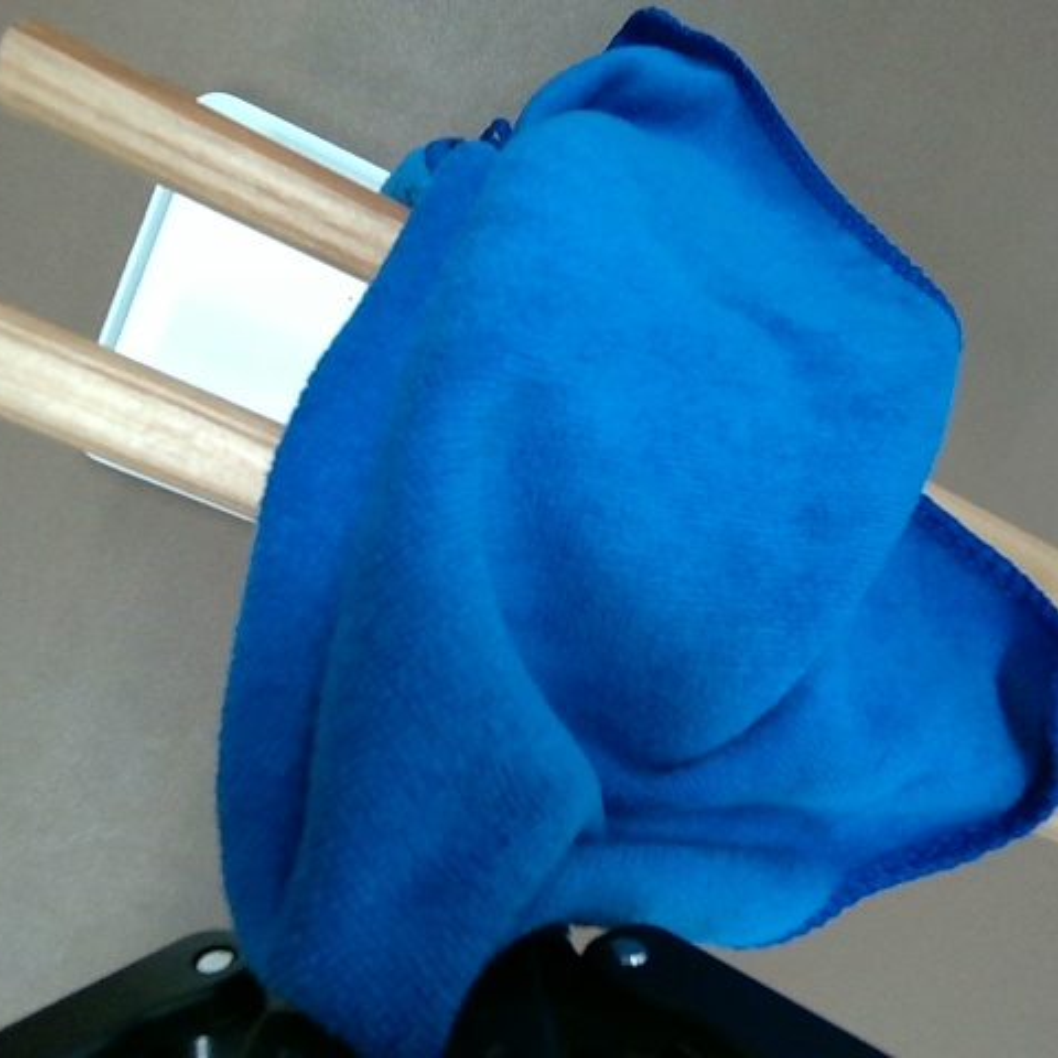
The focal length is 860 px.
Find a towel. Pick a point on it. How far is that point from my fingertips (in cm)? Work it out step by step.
Where the fingertips would meet: at (449, 861), depth: about 16.4 cm
Towel: at (629, 554), depth: about 13.0 cm
Forward = object depth - fingertip depth = 13.0 - 16.4 = -3.4 cm
Right of the fingertips: about 3.0 cm
Down from the fingertips: about -6.0 cm
Straight-line distance = sqrt(forward^2 + right^2 + down^2) = sqrt((-3.4)^2 + 3.0^2 + (-6.0)^2) = 7.5 cm
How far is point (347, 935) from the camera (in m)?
0.097
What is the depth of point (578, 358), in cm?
13.2
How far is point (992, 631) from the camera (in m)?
0.163
